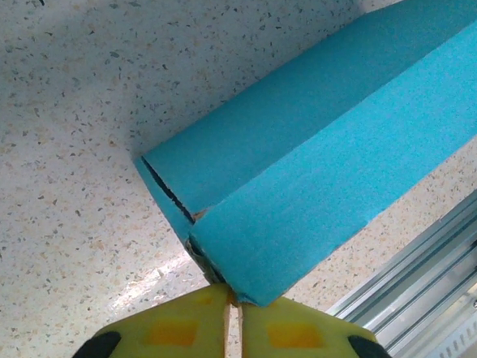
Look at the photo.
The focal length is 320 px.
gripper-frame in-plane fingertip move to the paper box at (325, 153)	0.027 m right / 0.038 m up.
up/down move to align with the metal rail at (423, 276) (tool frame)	0.150 m down.
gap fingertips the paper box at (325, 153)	0.052 m.
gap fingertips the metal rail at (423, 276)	0.298 m.
